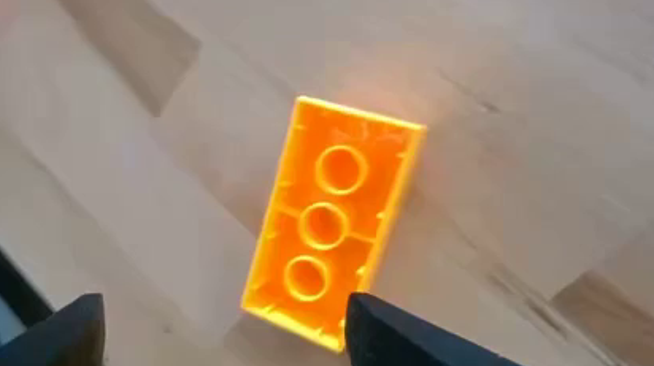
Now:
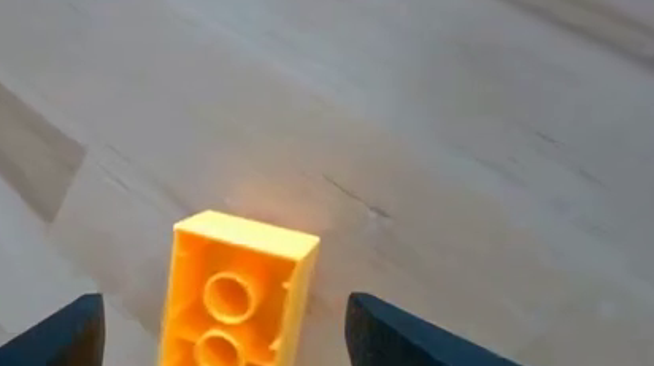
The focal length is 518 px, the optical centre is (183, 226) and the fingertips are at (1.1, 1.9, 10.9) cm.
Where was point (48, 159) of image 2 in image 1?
[162, 54]
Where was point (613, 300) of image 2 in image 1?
out of view
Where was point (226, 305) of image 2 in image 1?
[336, 177]
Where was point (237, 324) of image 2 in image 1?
[345, 195]
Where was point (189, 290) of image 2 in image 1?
[301, 163]
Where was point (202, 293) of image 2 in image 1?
[314, 166]
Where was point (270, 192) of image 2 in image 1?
[383, 84]
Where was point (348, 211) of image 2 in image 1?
[459, 105]
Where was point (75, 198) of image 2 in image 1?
[184, 91]
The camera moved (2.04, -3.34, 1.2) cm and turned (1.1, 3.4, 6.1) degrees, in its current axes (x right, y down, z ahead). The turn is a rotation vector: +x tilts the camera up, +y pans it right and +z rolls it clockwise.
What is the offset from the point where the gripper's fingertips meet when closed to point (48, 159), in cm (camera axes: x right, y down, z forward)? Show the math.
Same point in image 1: (162, 54)
Lens distortion: small
Corrected for the turn = (162, 54) rotated by (-1.1, -3.4, -6.1) degrees = (114, 69)
Disparity in y = 69 − 159 = -90 px
Pixels from centre = 69 − 226 = -157 px
Depth = (focal length × move down − pixels from centre × move ahead) ÷ disparity = (518 × (-3.34) − (-157) × 1.2) ÷ (-90) = (-1730.12 − (-188.4)) ÷ (-90) = -1541.72 ÷ (-90) = 17.1 cm
Right of the camera = (x − centre x) × depth ÷ focal length = (48 − 183) × 17.1 ÷ 518 = -4.5 cm
Down from the camera = (y − centre y) × depth ÷ focal length = (159 − 226) × 17.1 ÷ 518 = -2.2 cm
Offset = (right, down, depth) − fingertips = (-4.5, -2.2, 17.1) − (1.1, 1.9, 10.9) = (-5.6, -4.1, 6.2) cm
Is that point where the fingertips would close? no
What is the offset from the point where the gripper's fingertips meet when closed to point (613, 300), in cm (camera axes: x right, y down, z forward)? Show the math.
Same point in image 1: out of view, so can't triangulate
Estimated depth ≈ 10.9 cm
Right of the camera ≈ 9.2 cm
Down from the camera ≈ 1.6 cm
Offset = (right, down, depth) − fingertips = (9.2, 1.6, 10.9) − (1.1, 1.9, 10.9) = (8.1, -0.3, 0.0) cm
Is that point where the fingertips would close? no
